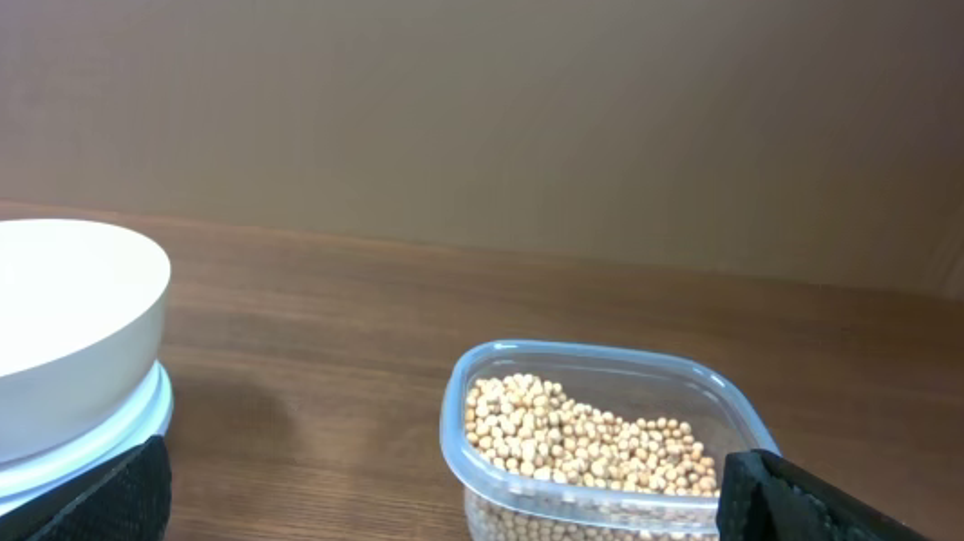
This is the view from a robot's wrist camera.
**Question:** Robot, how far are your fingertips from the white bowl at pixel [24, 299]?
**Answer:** Approx. 37.0 cm

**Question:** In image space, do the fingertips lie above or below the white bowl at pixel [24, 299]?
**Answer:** Below

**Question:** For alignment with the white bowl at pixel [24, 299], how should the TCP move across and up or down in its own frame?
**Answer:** Left by 26.5 cm and down by 9.7 cm

